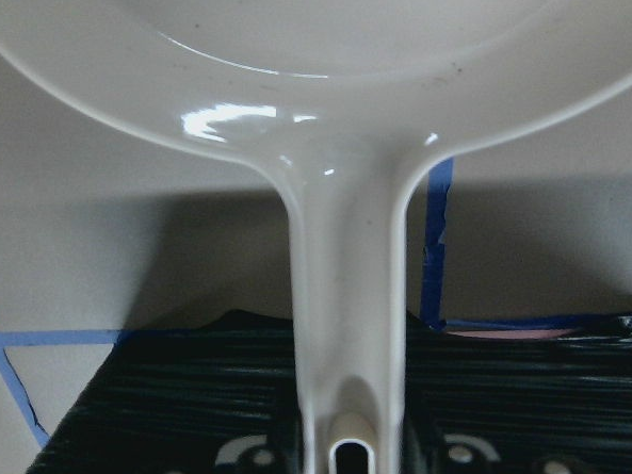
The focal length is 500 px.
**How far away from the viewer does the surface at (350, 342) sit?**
5.4 inches.

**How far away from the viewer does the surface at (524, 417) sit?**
8.0 inches.

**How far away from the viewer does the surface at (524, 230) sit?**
8.9 inches.

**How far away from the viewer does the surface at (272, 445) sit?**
4.7 inches.

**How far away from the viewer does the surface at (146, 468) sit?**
4.2 inches.

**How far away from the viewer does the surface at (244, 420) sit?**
8.1 inches.

